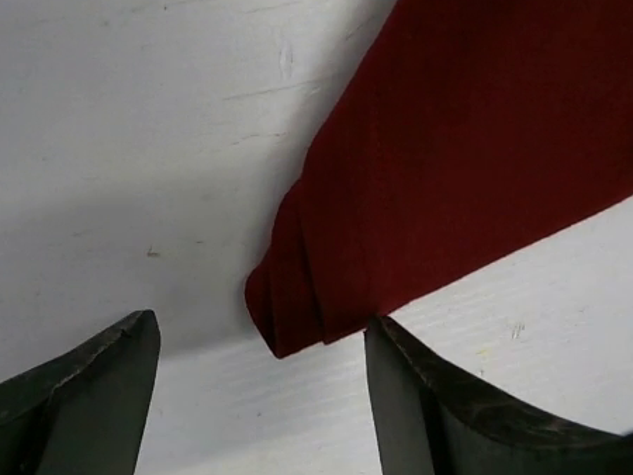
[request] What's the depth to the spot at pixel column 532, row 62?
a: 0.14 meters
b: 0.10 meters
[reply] a: 0.14 meters
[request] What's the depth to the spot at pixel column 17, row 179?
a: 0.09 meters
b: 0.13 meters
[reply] b: 0.13 meters
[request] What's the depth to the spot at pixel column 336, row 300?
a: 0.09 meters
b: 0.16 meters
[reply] b: 0.16 meters
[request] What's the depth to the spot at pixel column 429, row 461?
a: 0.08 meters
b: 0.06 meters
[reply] a: 0.08 meters
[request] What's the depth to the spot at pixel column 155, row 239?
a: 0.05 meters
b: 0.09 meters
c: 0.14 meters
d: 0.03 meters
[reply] c: 0.14 meters
